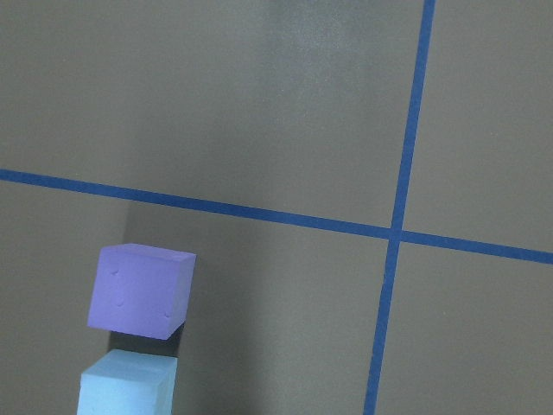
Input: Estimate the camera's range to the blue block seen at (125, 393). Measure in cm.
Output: 30.0
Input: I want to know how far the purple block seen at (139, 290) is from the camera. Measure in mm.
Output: 302
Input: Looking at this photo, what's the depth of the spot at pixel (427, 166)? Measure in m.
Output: 0.364
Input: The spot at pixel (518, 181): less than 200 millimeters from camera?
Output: no
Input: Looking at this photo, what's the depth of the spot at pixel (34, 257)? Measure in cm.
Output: 36.3
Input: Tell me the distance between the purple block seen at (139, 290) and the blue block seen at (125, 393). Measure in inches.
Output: 3.1
